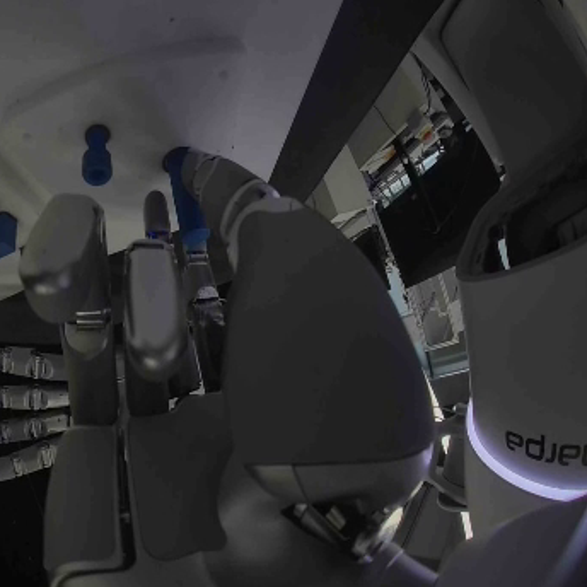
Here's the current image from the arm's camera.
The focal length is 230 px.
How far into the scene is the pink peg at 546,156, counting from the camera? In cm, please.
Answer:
I can't answer that: there isn't a pink peg in the photo.
Estimate depth: the peg at 98,154. In cm, please.
Answer:
roughly 6.1 centimetres
